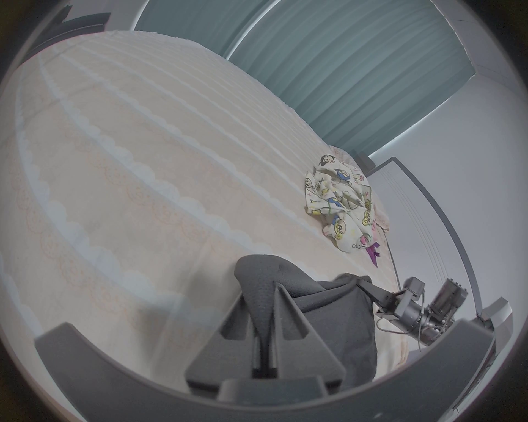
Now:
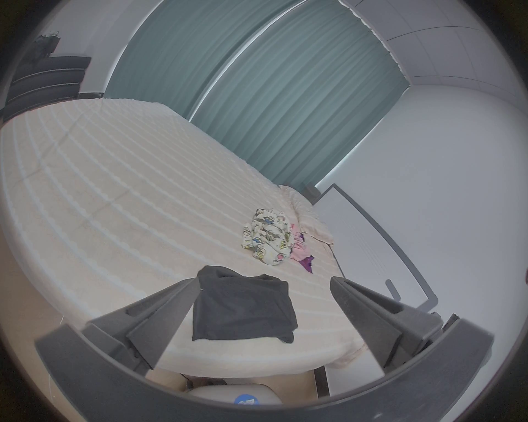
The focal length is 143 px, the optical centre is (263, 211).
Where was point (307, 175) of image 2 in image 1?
[359, 143]
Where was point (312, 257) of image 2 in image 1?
[377, 244]
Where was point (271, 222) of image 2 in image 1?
[346, 180]
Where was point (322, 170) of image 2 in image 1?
[379, 139]
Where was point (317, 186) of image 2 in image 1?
[371, 157]
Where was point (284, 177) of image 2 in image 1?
[334, 139]
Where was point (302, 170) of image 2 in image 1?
[356, 134]
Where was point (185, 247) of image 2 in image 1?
[175, 190]
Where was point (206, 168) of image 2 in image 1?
[245, 93]
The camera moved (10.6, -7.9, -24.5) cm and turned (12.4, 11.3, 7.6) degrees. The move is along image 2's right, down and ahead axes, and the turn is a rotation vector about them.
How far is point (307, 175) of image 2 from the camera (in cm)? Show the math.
In image 1: (359, 143)
Lens distortion: too large to triangulate
Depth by eye: about 184.6 cm
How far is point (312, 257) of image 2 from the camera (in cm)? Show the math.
In image 1: (377, 244)
Lens distortion: too large to triangulate
Depth by eye: about 77.4 cm
